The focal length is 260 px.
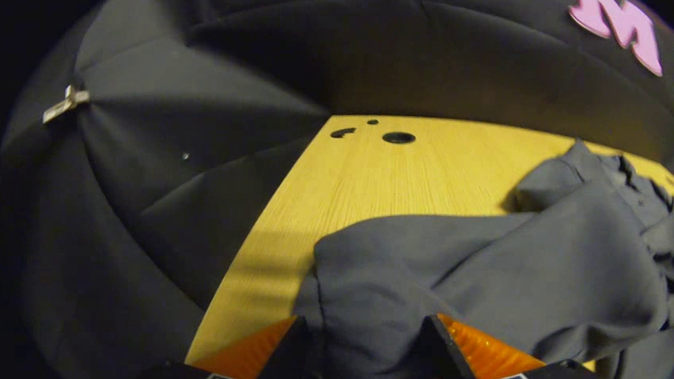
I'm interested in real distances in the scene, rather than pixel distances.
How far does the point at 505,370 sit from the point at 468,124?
0.493m

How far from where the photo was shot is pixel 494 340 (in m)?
0.081

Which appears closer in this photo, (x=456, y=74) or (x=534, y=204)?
(x=534, y=204)

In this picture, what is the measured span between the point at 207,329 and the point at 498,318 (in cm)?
19.2

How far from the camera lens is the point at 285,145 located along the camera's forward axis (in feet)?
1.603

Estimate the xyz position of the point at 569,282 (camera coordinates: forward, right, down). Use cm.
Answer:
(11.6, 17.3, 7.4)

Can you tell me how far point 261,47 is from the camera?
14.28 inches

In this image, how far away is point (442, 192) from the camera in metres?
0.252

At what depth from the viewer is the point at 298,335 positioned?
0.363 feet

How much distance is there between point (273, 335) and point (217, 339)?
0.057 meters

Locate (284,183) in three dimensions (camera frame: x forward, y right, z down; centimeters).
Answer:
(28.6, -6.0, -0.8)

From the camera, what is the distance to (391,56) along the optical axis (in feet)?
1.228

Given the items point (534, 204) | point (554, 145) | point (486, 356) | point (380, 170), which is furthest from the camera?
point (554, 145)

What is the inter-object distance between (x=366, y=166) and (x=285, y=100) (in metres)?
0.251

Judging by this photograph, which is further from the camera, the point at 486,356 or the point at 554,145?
the point at 554,145

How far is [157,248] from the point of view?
0.384 m

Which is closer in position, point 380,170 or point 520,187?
point 520,187

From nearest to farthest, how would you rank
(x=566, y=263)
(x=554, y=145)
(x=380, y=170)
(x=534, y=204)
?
(x=566, y=263)
(x=534, y=204)
(x=380, y=170)
(x=554, y=145)

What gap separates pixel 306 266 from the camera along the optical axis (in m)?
0.177

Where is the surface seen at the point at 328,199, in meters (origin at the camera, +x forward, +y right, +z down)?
(0.251, -0.008, 0.011)

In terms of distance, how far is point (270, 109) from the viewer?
44.3 cm

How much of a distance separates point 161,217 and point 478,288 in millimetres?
495

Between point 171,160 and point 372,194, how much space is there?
367 millimetres
